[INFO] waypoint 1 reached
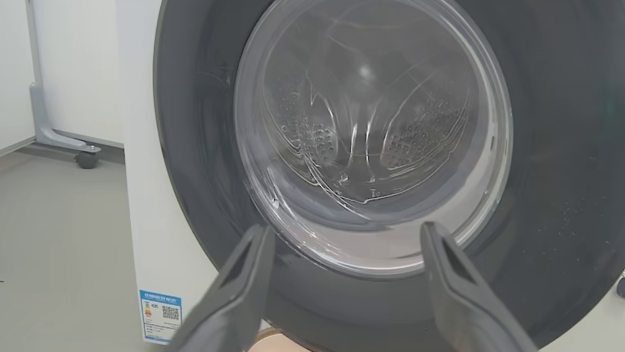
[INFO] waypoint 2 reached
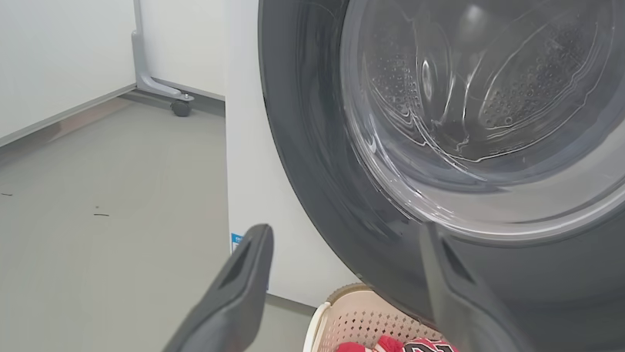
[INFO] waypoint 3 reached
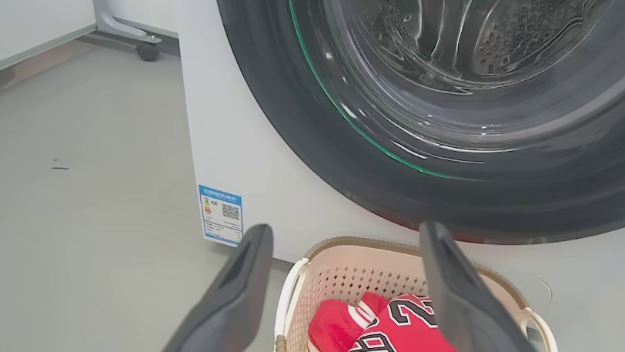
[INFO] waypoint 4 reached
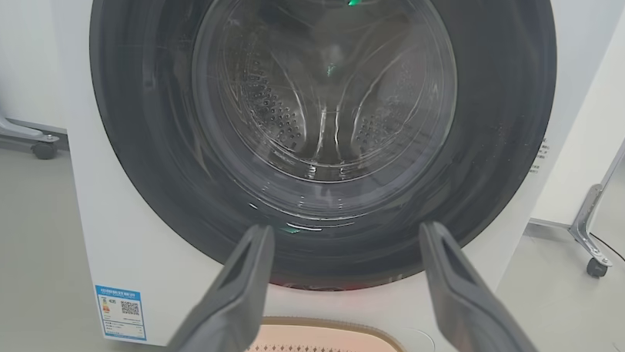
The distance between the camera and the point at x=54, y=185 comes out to 0.937 m.
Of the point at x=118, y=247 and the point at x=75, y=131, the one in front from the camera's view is the point at x=75, y=131.
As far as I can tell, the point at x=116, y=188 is 0.449 m from the camera.
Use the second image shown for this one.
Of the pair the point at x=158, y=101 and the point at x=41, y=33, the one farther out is the point at x=158, y=101.
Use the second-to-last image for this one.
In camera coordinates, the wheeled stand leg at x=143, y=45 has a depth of 1.063 m.
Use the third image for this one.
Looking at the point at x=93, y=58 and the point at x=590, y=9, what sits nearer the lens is the point at x=590, y=9.
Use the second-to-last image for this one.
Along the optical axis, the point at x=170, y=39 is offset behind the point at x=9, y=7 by 0.204 m.
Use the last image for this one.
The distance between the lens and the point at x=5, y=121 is 1.076 m.
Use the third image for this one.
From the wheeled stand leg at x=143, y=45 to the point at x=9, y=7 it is 0.299 m.
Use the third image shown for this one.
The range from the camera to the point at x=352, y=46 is 0.362 m.
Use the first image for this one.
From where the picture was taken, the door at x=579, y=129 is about 0.189 m away.
